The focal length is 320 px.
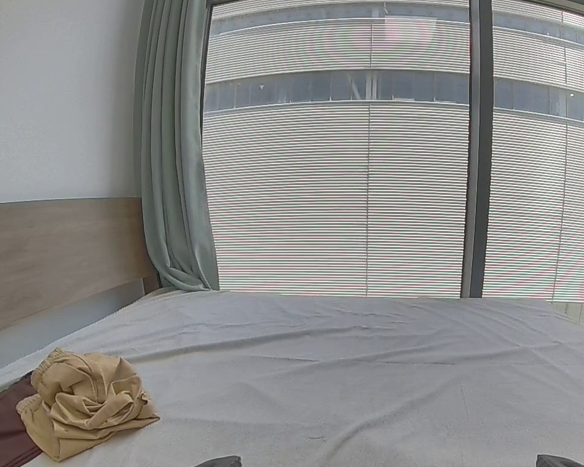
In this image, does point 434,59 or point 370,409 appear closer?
point 370,409

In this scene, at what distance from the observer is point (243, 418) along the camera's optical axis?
1.847ft

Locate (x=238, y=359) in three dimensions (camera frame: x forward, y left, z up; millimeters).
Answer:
(829, 155, -329)

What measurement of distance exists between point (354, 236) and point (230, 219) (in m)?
0.64

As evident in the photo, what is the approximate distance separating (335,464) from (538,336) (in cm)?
81.1

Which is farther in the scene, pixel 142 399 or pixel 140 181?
pixel 140 181

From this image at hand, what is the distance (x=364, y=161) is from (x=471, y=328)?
3.055 feet

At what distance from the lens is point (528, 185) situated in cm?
122.0

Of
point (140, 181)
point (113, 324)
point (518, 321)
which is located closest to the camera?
point (518, 321)

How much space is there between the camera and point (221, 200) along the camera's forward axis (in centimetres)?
169.8

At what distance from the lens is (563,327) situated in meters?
0.81

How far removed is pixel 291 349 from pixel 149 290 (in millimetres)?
1093

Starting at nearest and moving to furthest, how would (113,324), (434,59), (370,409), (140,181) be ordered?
(370,409) < (113,324) < (434,59) < (140,181)

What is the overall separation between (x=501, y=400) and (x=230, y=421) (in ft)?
1.82

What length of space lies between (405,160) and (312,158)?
0.44 metres

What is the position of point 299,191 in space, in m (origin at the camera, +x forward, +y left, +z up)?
(1.595, -0.034, 0.205)

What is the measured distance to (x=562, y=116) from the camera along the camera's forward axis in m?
1.15

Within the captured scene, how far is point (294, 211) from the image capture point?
160.8cm

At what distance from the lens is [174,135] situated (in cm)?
160.1

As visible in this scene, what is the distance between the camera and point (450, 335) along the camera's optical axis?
86.1 cm

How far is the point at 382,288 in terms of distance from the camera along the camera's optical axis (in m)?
1.52

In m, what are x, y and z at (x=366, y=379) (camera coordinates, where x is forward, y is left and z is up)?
(0.661, -0.158, -0.330)
